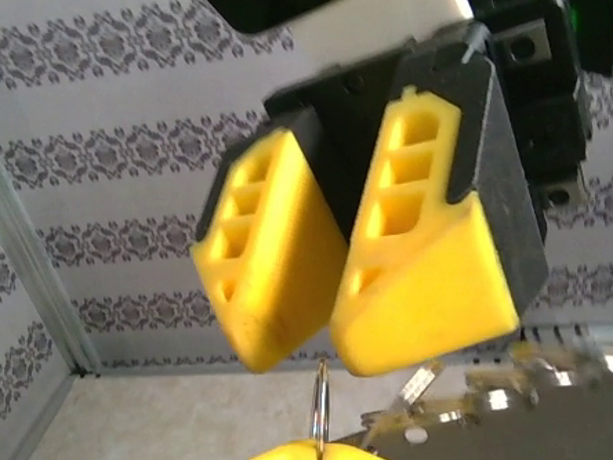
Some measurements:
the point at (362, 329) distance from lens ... 11 cm
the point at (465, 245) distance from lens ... 10 cm
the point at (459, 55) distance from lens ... 13 cm
